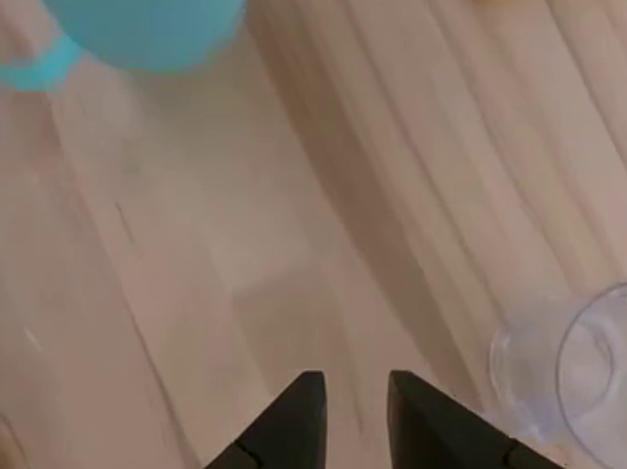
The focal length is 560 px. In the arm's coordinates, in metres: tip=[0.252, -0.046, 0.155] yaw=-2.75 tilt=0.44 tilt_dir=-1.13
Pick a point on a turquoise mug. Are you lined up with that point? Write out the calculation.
Turquoise mug: pixel (148, 25)
Going straight down, the gripper lands at: (340, 361)
Error right in the image ~ -0.083 m
Error up in the image ~ 0.142 m
Image right, in the arm's axes = (cos(yaw), sin(yaw)) = (cos(-2.75), sin(-2.75)) = (-0.924, -0.382)
Image up, in the arm's axes = (-sin(yaw), cos(yaw)) = (0.382, -0.924)
Move = error right * image right + error up * image up = -0.083 * (-0.924, -0.382) + 0.142 * (0.382, -0.924) = (0.131, -0.100) m
Goal = tip + move = (0.252, -0.046) + (0.131, -0.100) = (0.383, -0.146) m
Length of the move = sqrt(0.131**2 + (-0.100)**2) = 0.165 m
Lined up (within 0.02 m)? 0.165 >= 0.02, so no
